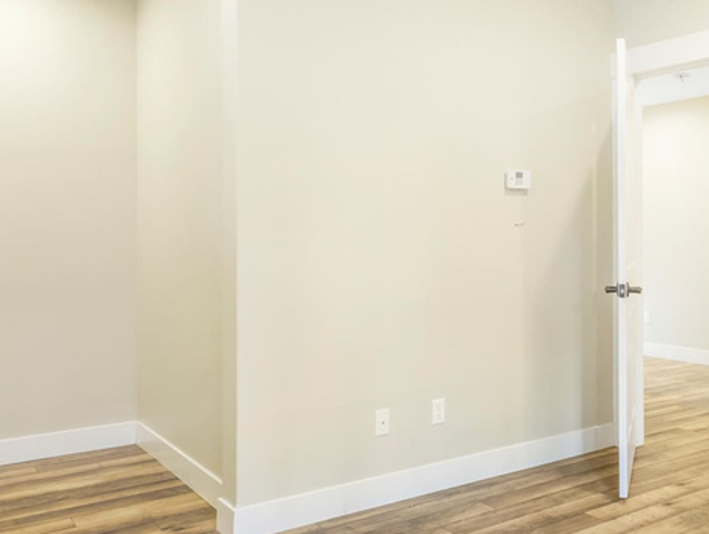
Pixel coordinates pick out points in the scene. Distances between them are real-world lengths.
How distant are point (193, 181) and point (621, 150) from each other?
7.07ft

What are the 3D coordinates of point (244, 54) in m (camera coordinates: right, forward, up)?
(-0.43, 3.23, 0.88)

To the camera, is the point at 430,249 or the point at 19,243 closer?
the point at 430,249

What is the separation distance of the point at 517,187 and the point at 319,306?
126cm

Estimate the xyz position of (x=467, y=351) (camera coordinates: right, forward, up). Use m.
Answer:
(0.59, 3.80, -0.43)

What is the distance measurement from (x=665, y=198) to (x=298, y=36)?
5.29m

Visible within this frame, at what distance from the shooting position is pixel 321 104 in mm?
3394

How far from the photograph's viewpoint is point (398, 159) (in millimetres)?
3584

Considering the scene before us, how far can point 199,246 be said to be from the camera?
3955mm

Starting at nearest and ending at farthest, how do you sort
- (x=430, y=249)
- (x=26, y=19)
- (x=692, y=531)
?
1. (x=692, y=531)
2. (x=430, y=249)
3. (x=26, y=19)

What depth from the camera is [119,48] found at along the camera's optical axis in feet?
16.1

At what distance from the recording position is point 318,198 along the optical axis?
340 centimetres

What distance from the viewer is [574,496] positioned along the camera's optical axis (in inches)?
138

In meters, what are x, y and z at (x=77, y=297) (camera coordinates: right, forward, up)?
(-1.56, 4.84, -0.17)

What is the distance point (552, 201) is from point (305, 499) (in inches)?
77.7

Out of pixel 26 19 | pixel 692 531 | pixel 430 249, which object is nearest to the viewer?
pixel 692 531

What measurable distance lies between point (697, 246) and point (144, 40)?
17.2 ft

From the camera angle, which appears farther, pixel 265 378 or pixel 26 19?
pixel 26 19

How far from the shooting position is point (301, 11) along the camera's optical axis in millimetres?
3338

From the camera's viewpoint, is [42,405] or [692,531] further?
[42,405]

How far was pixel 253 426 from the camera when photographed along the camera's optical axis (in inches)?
130

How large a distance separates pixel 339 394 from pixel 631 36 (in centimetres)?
259

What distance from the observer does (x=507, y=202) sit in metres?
3.89
